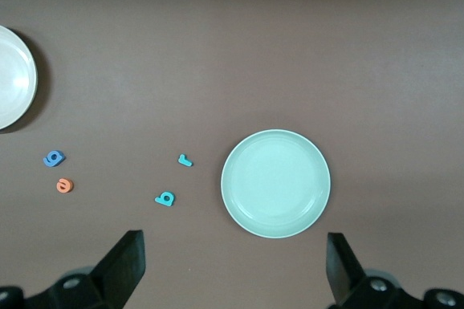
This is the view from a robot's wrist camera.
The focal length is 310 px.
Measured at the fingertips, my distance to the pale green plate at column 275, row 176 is 42.3 centimeters.
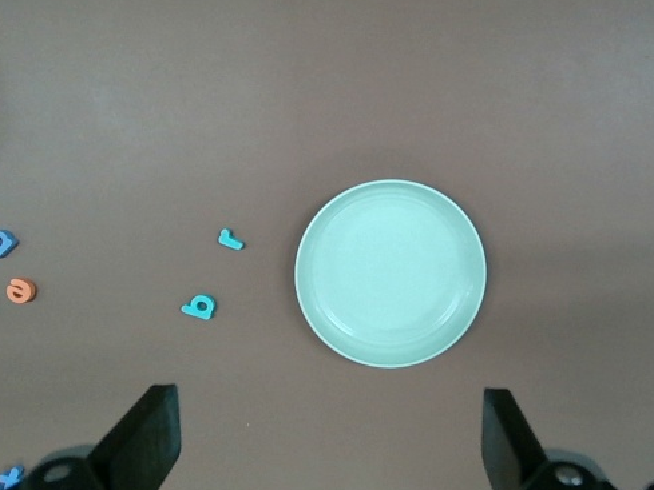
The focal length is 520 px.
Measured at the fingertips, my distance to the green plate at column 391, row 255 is 39.3 centimeters.
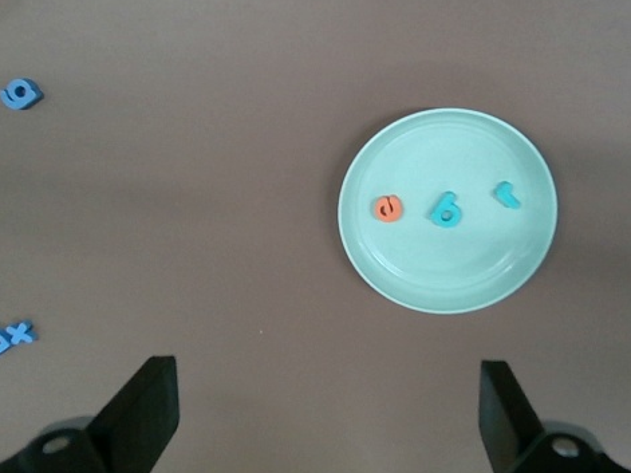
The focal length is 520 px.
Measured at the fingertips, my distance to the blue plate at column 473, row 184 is 34.6 centimeters.
